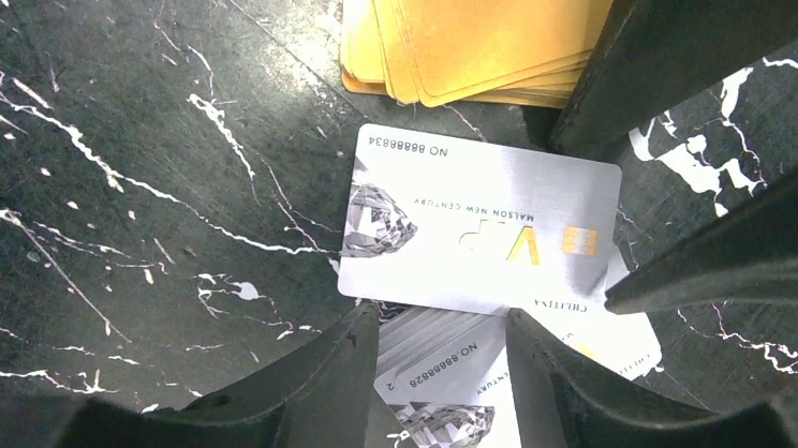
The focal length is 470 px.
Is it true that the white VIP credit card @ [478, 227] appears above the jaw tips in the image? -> Yes.
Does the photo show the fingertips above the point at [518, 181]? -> No.
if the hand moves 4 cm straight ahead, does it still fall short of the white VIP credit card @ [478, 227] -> No
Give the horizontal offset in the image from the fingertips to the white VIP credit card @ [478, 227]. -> Best guess: 0.013 m to the right.
